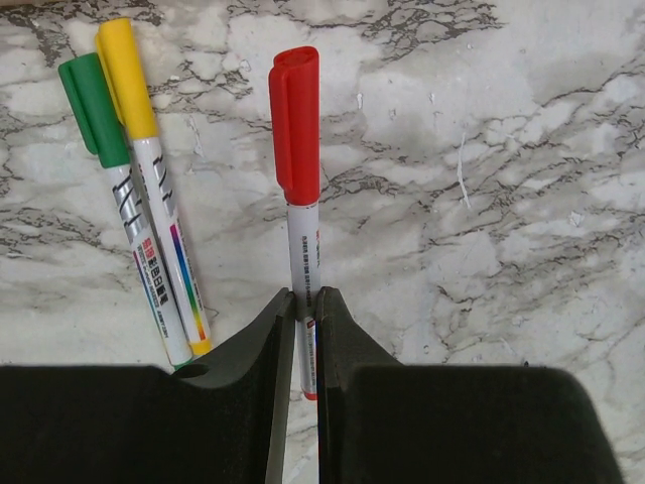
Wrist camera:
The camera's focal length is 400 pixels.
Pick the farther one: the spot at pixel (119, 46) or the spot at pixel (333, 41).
the spot at pixel (333, 41)
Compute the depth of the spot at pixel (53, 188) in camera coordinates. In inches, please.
6.3 in
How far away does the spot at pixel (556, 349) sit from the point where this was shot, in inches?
10.0 in
